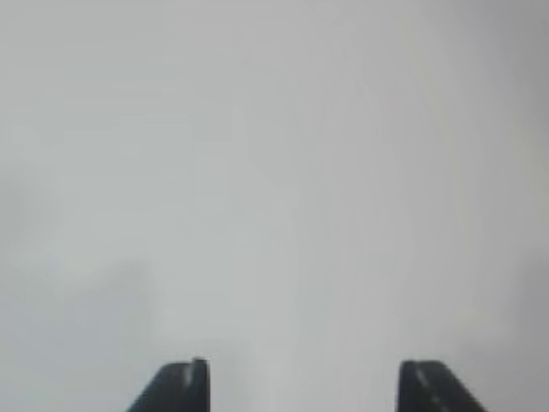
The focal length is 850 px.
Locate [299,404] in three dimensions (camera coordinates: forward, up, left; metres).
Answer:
(0.317, -0.073, -0.009)

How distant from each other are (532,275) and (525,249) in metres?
0.013

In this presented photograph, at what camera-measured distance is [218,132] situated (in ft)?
1.299

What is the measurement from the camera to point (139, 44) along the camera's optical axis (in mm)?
430

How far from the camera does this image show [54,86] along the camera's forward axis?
0.411m

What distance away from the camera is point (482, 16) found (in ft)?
1.477

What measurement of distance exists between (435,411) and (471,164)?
0.984ft

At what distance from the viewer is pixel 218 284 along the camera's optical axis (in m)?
0.347

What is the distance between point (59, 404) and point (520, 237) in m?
0.199

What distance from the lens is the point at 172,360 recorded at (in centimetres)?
32.6

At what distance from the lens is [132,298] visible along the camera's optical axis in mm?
342

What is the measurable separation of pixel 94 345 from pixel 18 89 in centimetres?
14.4

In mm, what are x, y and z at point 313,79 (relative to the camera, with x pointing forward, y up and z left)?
(419, 62, -19)

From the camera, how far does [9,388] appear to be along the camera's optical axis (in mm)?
318

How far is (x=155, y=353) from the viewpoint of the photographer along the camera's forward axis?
12.90 inches

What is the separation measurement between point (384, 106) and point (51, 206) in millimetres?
161

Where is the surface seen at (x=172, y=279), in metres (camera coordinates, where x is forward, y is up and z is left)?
(0.348, -0.030, 0.041)

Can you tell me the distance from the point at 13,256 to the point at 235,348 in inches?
3.96
